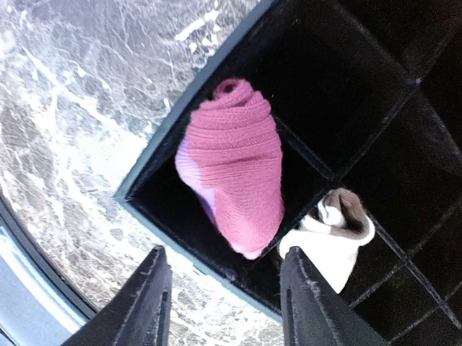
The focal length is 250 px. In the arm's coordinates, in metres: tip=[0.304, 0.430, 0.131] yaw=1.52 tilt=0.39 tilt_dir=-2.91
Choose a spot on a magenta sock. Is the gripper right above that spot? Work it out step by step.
Magenta sock: pixel (228, 160)
Going straight down, the gripper lands at: (237, 211)
Gap right in the image ≈ -0.004 m
Gap up in the image ≈ 0.027 m
Image right, in the arm's axes = (cos(yaw), sin(yaw)) = (cos(1.52), sin(1.52)) = (0.051, 0.999)
Image up, in the arm's axes = (-sin(yaw), cos(yaw)) = (-0.999, 0.051)
Move = gap right * image right + gap up * image up = -0.004 * (0.051, 0.999) + 0.027 * (-0.999, 0.051) = (-0.027, -0.003) m
Target = tip + move = (0.304, 0.430) + (-0.027, -0.003) = (0.277, 0.427) m
Distance to move = sqrt((-0.027)^2 + (-0.003)^2) = 0.027 m
Lined up (within 0.02 m)? 0.027 >= 0.02, so no
